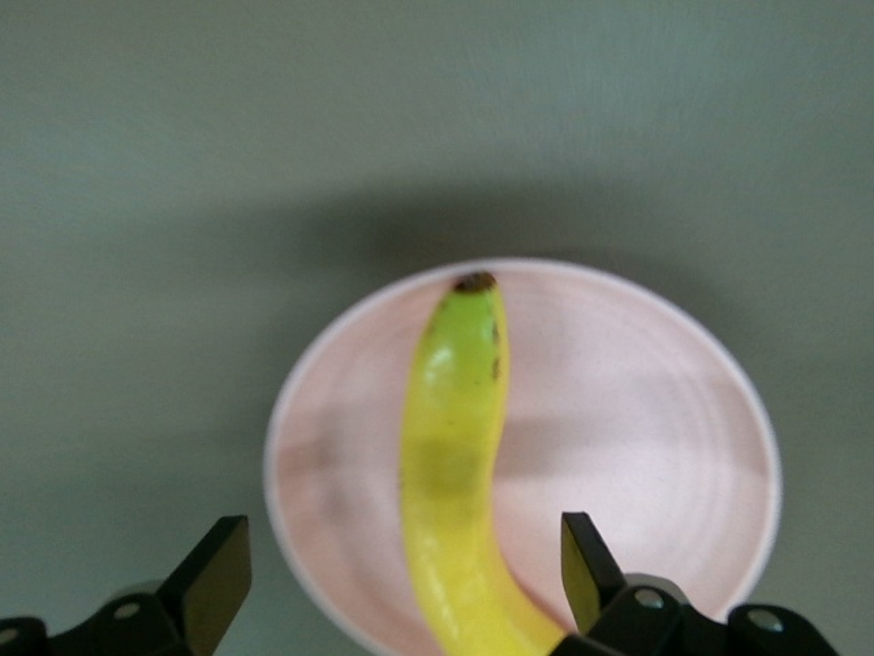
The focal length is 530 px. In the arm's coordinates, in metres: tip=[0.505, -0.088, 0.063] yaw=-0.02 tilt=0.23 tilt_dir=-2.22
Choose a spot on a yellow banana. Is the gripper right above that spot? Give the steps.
Yellow banana: pixel (455, 463)
Spot straight below the gripper: (422, 464)
Gap right in the image ≈ 0.012 m
Gap up in the image ≈ 0.001 m
Image right, in the arm's axes = (cos(yaw), sin(yaw)) = (cos(-0.02), sin(-0.02)) = (1.000, -0.020)
Image up, in the arm's axes = (-sin(yaw), cos(yaw)) = (0.020, 1.000)
Move = gap right · image right + gap up · image up = 0.012 · (1.000, -0.020) + 0.001 · (0.020, 1.000) = (0.012, 0.001) m
Goal = tip + move = (0.505, -0.088) + (0.012, 0.001) = (0.517, -0.087) m
Length of the move = √(0.012² + 0.001²) = 0.012 m
Lined up (within 0.02 m)? 0.012 < 0.02, so yes
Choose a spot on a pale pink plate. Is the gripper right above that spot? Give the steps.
Pale pink plate: pixel (642, 424)
Spot straight below the gripper: (422, 464)
Gap right in the image ≈ 0.084 m
Gap up in the image ≈ 0.008 m
Image right, in the arm's axes = (cos(yaw), sin(yaw)) = (cos(-0.02), sin(-0.02)) = (1.000, -0.020)
Image up, in the arm's axes = (-sin(yaw), cos(yaw)) = (0.020, 1.000)
Move = gap right · image right + gap up · image up = 0.084 · (1.000, -0.020) + 0.008 · (0.020, 1.000) = (0.084, 0.006) m
Goal = tip + move = (0.505, -0.088) + (0.084, 0.006) = (0.589, -0.082) m
Length of the move = √(0.084² + 0.006²) = 0.084 m
Lined up (within 0.02 m)? 0.084 ≥ 0.02, so no
